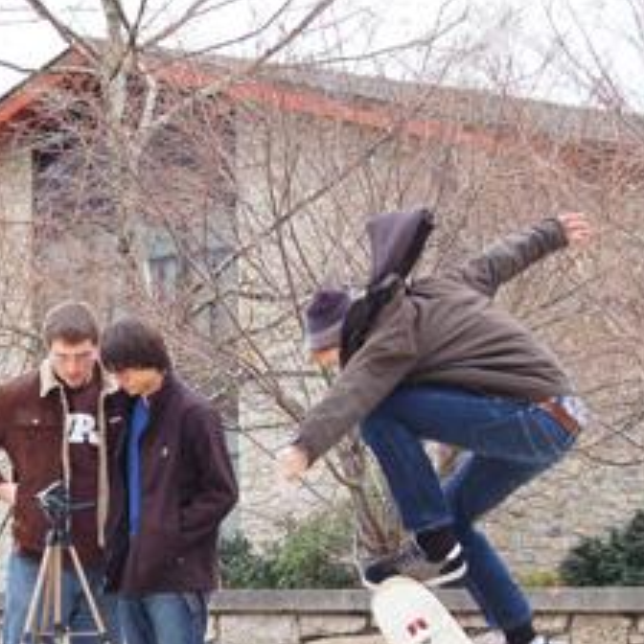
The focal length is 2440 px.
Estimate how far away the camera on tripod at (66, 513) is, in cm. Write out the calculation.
Endpoints: (38, 509), (96, 509)
Actual size ~ 23.6 cm
Apparent size = 96 - 38 = 58 px
Depth = focal length * actual size / apparent size = 2440 * 23.6 / 58 = 992.8 cm
